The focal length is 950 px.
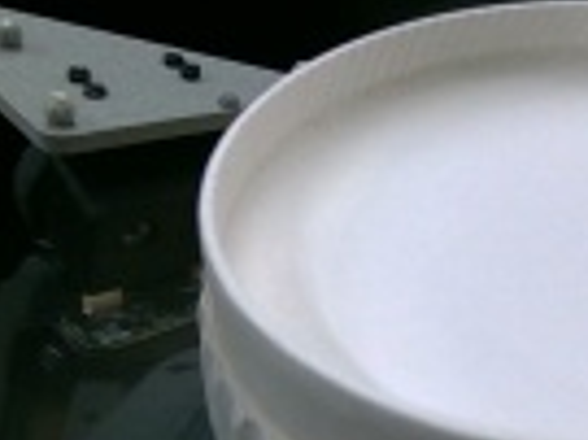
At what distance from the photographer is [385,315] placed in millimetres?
65

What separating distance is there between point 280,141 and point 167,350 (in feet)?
0.501

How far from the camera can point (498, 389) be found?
2.31 inches

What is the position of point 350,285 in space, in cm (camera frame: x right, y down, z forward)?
(0.4, 0.5, 6.8)

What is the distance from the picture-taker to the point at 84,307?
22.6 cm

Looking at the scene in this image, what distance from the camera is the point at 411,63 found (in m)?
0.088

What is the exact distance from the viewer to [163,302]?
0.754ft

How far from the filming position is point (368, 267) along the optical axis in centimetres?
6.9

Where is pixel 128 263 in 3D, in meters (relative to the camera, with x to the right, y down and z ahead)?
(-0.036, 0.010, 0.227)

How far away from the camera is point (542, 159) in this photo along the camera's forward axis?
0.256 feet

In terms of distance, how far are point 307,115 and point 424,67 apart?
0.044ft

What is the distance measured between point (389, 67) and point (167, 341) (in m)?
0.149

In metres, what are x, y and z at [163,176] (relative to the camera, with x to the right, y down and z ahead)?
(-0.027, -0.009, 0.221)

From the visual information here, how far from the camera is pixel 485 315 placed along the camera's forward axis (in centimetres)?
6.4

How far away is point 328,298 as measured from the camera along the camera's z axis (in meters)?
0.067
